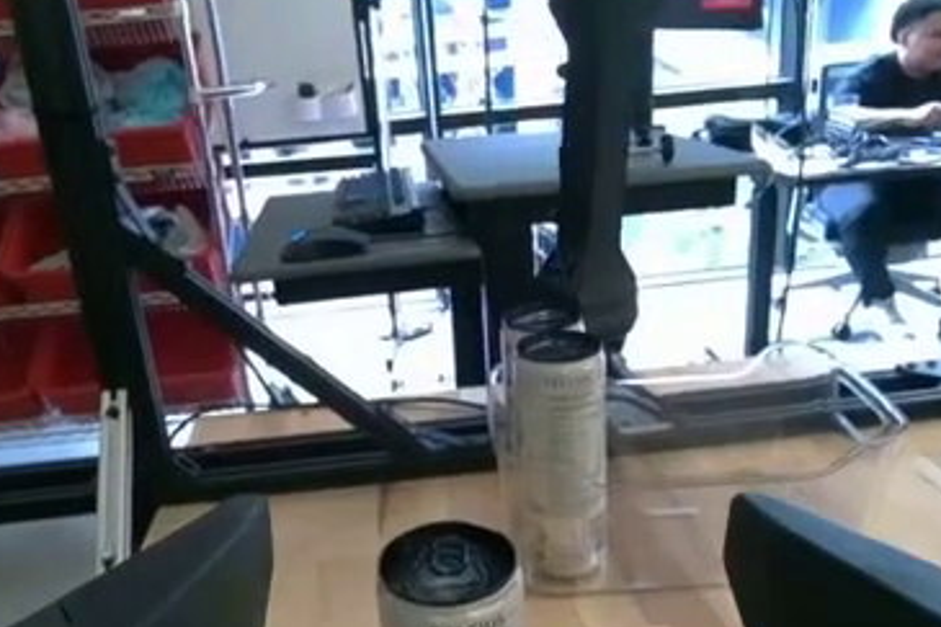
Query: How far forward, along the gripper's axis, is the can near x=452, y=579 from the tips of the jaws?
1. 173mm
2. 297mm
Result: 1
